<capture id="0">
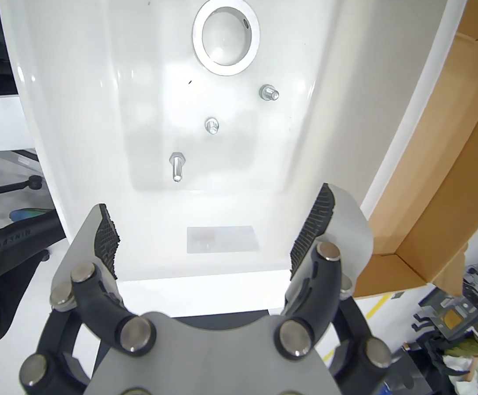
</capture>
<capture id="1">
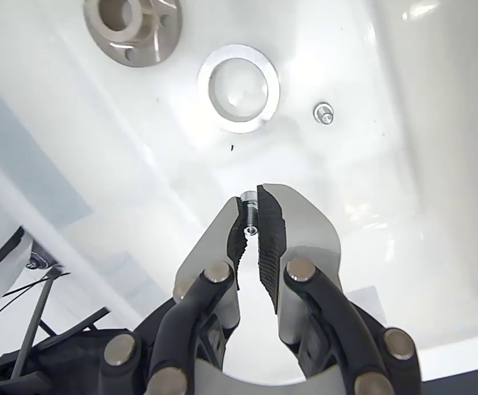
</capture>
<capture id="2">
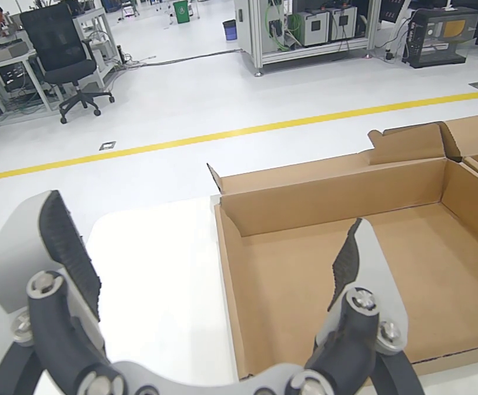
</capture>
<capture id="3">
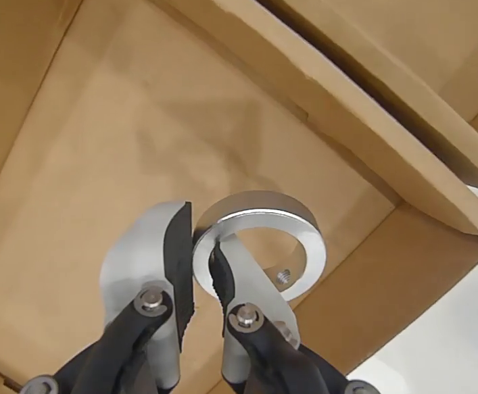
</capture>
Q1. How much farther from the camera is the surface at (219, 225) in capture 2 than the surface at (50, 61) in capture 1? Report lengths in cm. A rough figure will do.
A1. 14 cm

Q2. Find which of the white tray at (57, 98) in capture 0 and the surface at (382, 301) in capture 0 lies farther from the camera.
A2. the surface at (382, 301) in capture 0

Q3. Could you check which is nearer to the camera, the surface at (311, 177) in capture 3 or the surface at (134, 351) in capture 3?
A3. the surface at (134, 351) in capture 3

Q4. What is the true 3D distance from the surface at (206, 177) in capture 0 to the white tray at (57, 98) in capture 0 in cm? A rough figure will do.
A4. 14 cm

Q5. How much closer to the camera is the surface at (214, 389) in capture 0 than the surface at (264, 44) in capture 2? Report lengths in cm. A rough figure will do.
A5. 283 cm

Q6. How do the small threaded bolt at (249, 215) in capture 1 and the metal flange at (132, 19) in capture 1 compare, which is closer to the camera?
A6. the small threaded bolt

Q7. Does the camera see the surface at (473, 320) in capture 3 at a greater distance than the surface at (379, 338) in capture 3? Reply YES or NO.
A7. YES

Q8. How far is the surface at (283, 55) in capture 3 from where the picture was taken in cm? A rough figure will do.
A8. 11 cm

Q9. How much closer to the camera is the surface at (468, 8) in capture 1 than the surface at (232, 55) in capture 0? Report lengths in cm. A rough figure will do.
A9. 4 cm

